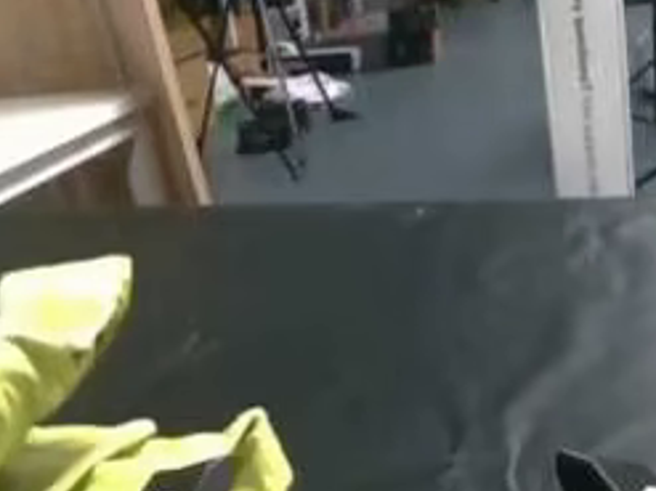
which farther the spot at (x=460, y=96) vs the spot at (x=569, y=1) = spot at (x=460, y=96)
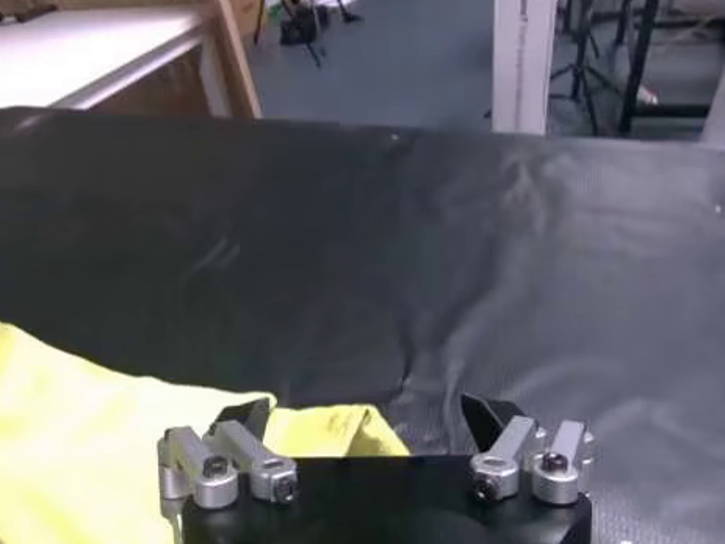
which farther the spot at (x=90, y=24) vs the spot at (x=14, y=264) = spot at (x=90, y=24)
